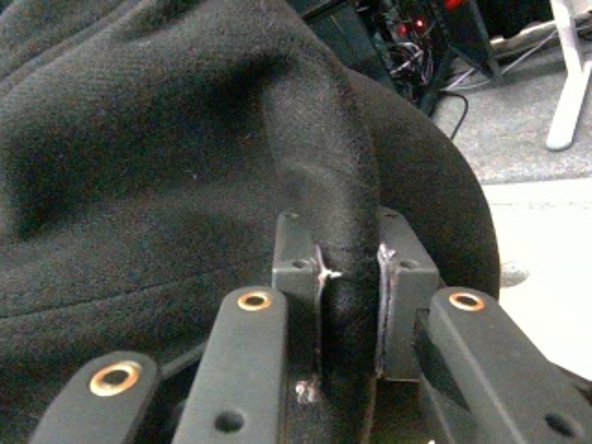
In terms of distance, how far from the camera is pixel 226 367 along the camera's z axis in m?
0.057

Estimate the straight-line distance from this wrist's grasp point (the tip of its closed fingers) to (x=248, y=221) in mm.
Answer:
24

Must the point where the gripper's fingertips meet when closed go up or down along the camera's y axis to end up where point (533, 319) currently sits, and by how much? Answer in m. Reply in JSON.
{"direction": "down", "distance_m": 0.093}

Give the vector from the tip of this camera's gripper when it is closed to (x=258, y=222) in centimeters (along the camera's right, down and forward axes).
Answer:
(-2.0, -0.6, 0.5)

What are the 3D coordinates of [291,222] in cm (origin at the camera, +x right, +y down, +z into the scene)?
(-0.1, 0.0, 10.0)

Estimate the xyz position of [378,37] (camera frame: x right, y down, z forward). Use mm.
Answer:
(373, -837, 1820)

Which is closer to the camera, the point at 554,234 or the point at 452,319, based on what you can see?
the point at 452,319

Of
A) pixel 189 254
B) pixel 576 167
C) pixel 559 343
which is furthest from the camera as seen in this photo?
pixel 576 167

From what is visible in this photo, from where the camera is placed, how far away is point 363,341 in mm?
84

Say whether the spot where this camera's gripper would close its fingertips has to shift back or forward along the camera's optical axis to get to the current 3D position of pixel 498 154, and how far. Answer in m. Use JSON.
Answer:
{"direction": "forward", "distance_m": 1.383}

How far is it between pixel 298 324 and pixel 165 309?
48mm

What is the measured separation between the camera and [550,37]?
173.7 cm

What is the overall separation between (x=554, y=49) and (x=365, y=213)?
2106mm

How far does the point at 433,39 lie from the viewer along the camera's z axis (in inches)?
75.86

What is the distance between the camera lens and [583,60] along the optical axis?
5.002 feet

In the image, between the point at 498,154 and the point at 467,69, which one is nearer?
the point at 498,154

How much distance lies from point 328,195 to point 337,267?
1.6 cm

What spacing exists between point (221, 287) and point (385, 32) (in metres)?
2.002

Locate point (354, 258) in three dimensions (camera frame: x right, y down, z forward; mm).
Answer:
(12, 8, 84)

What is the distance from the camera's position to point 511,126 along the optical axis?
155.2 centimetres

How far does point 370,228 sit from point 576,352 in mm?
391

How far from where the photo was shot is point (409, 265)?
0.081m

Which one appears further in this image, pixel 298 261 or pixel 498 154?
pixel 498 154

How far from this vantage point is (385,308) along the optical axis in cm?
8.2

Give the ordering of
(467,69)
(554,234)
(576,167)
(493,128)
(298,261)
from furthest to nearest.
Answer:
(467,69) → (493,128) → (576,167) → (554,234) → (298,261)

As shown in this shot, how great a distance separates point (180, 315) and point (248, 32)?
7.5 centimetres

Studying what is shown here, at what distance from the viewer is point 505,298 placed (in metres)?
0.440
